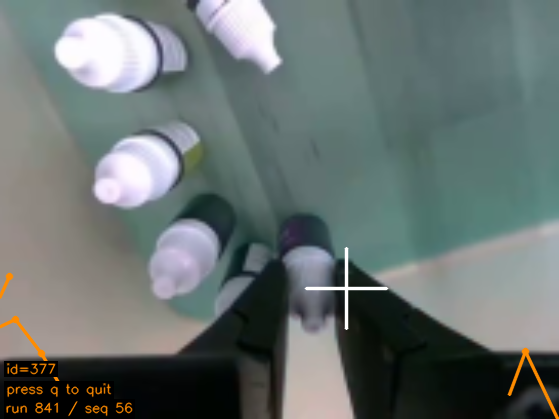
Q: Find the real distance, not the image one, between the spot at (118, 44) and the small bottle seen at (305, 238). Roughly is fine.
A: 7 cm
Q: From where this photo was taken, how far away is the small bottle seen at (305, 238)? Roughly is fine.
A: 12 cm
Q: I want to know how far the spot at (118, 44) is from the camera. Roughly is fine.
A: 8 cm
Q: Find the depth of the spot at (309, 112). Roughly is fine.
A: 12 cm
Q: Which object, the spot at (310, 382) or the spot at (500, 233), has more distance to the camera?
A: the spot at (310, 382)
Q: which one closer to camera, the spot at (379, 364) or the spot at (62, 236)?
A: the spot at (379, 364)
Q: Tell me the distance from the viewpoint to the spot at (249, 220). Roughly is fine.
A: 14 cm
